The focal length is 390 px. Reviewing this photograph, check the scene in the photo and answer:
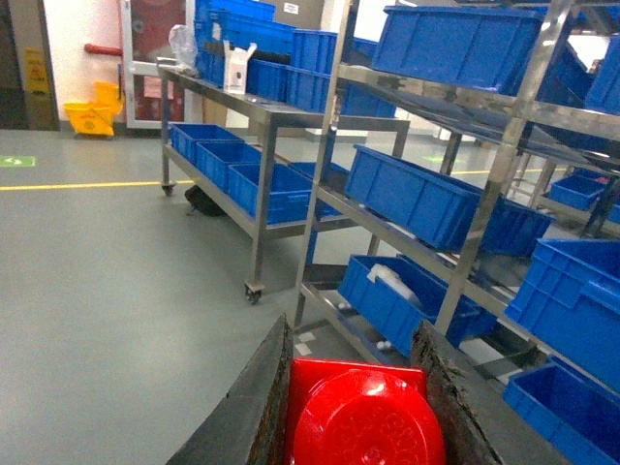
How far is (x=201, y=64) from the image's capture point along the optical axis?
236.7 cm

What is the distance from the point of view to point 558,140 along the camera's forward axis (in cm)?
93.4

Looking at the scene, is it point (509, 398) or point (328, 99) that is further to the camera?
point (328, 99)

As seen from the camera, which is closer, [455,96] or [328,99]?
[455,96]

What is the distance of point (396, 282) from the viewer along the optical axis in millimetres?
1365

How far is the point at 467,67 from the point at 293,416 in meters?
1.054

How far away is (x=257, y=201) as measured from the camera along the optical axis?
1653 millimetres

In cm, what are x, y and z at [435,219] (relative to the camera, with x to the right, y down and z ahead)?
(33.1, -6.1, 107.9)

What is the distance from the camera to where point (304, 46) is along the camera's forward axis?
174.5 centimetres

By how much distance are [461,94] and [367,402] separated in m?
0.963

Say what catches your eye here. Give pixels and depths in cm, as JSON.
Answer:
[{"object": "red block", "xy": [360, 418], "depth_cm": 7.1}]

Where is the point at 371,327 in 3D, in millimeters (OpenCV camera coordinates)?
(222, 349, 1565)

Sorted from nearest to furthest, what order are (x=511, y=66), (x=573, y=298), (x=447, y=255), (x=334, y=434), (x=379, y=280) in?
(x=334, y=434), (x=573, y=298), (x=511, y=66), (x=447, y=255), (x=379, y=280)

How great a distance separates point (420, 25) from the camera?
1.042m

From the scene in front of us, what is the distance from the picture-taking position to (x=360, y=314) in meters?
1.578

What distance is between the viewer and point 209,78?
7.485 ft

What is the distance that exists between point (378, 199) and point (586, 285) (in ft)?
2.288

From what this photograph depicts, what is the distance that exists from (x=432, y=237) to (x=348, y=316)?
22.35 inches
